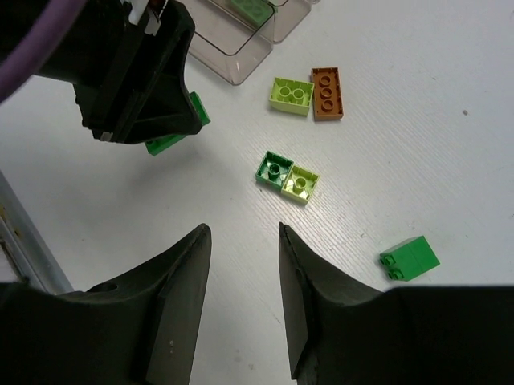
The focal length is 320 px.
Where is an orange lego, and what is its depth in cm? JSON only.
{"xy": [327, 103], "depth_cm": 37.3}
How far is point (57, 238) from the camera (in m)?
0.356
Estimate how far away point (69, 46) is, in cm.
16.1
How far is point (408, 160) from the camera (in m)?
0.362
